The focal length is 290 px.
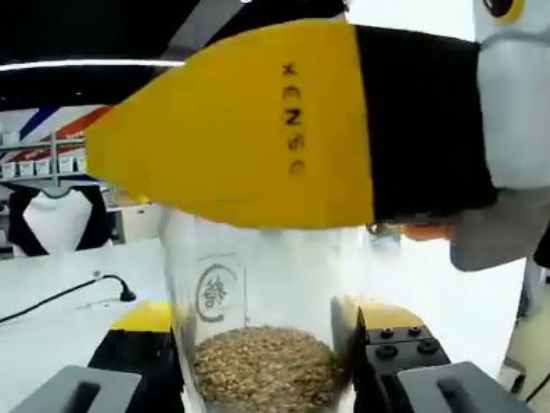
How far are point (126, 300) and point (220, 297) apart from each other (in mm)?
550

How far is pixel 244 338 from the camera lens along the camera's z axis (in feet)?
0.241

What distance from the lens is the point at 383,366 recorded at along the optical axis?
0.069 metres

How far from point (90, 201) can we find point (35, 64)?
2.857 m

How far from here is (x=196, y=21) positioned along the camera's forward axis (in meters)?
2.723

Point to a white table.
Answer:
(11,345)

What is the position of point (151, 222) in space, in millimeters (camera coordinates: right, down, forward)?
(-1211, 176, 2696)

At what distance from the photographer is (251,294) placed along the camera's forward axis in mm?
72

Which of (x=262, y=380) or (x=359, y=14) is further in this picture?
(x=359, y=14)

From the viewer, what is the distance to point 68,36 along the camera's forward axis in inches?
94.81

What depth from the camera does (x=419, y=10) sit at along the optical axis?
1.857 m

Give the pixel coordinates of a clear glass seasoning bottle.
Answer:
(268,394)

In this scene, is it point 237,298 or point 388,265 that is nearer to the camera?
point 237,298

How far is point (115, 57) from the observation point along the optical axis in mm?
3114

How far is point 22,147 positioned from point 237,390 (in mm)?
5493

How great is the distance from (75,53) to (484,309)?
448.2cm

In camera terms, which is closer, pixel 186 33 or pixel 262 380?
pixel 262 380

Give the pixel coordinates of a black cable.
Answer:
[39, 304]

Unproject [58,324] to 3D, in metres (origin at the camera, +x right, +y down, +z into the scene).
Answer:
(-0.380, 0.225, 0.383)

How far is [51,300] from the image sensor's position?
47.5cm
